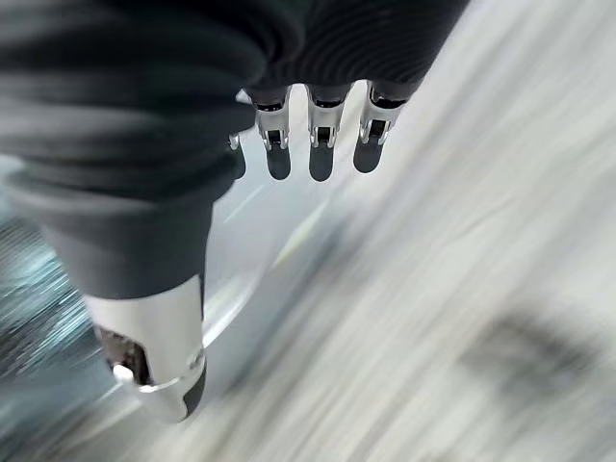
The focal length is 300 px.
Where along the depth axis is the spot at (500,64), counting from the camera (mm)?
approximately 490 mm
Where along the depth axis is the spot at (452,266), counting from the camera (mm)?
approximately 474 mm
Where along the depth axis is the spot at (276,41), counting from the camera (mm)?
approximately 53 mm
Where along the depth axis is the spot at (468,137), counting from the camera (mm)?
approximately 496 mm
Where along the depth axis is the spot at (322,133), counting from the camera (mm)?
approximately 152 mm
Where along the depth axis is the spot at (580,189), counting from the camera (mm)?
approximately 416 mm
